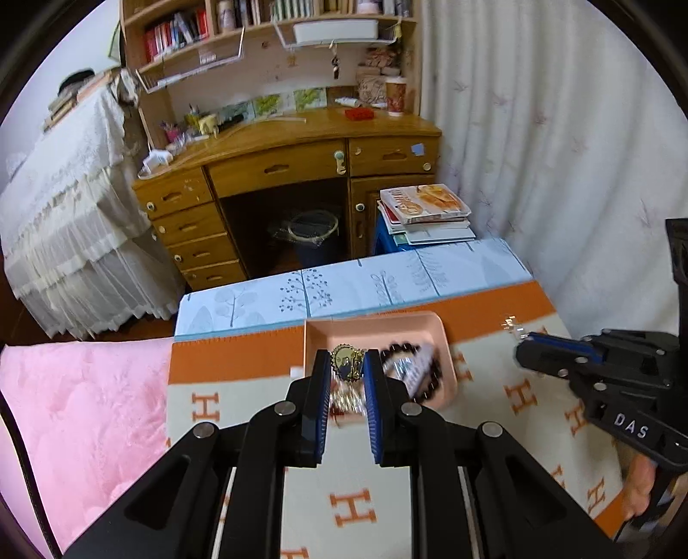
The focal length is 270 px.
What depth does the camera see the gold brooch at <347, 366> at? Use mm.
126 millimetres from the camera.
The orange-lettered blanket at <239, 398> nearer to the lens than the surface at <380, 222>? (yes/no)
yes
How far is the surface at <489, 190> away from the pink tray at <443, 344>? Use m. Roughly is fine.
0.64 metres or so.
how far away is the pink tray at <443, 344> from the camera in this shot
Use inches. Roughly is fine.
Estimated at 12 inches.
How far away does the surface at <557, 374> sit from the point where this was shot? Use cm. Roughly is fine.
11 centimetres.
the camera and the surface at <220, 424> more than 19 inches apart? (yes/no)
no
